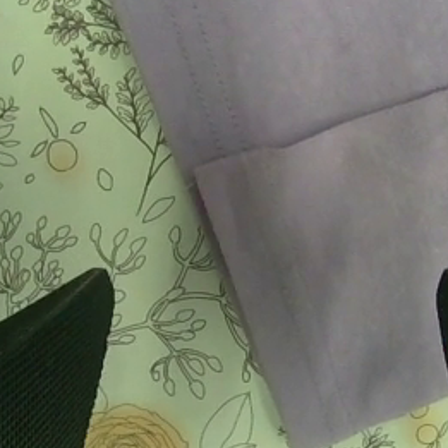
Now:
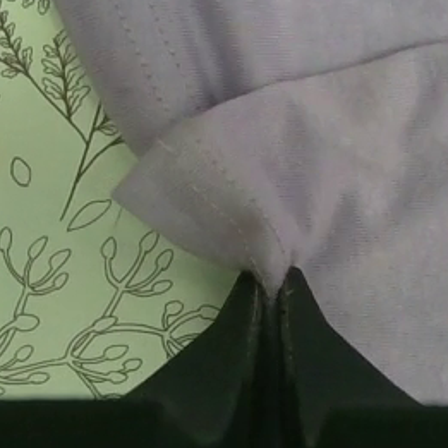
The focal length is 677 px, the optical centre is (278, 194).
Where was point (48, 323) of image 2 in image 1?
[132, 295]
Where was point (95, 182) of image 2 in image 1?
[161, 184]
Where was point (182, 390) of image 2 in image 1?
on the gripper
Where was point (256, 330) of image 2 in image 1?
on the gripper
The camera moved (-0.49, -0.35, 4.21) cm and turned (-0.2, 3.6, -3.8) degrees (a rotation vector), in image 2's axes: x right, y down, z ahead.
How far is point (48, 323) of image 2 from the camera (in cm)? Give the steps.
Match in image 1: (132, 295)
Lens distortion: small
With the camera's turn undone = (132, 295) rotated by (0.2, -3.6, 3.8) degrees = (80, 283)
Disparity in y = 283 - 323 = -40 px
Pixels from centre = 283 - 194 = 89 px
Depth = (focal length * move down - pixels from centre * move ahead) / disparity = (677 * (-0.35) - 89 * 4.21) / (-40) = (-236.95 - 374.69) / (-40) = -611.64 / (-40) = 15.3 cm
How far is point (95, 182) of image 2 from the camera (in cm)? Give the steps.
Match in image 1: (161, 184)
Lens distortion: small
With the camera's turn undone = (161, 184) rotated by (0.2, -3.6, 3.8) degrees = (118, 172)
Disparity in x = 118 - 95 = 23 px
Pixels from centre = 118 - 278 = -160 px
Depth = (focal length * move right - pixels from centre * move ahead) / disparity = (677 * (-0.49) - (-160) * 4.21) / 23 = (-331.73 - (-673.6)) / 23 = 341.87 / 23 = 14.9 cm
